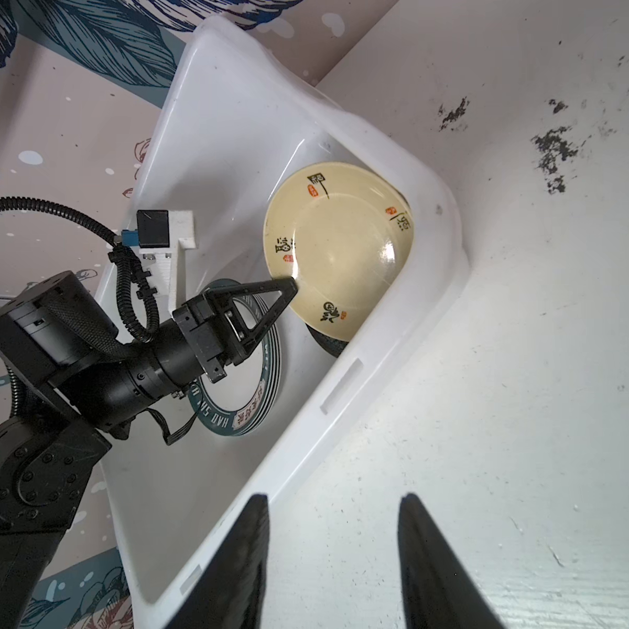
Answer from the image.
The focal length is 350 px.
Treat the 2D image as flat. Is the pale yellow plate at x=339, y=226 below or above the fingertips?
In the 2D image, the pale yellow plate at x=339, y=226 is above the fingertips.
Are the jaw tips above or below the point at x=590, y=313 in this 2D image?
The jaw tips appear below the point at x=590, y=313 in the 2D image.
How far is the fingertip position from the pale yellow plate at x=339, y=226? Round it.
25 cm from the fingertips.
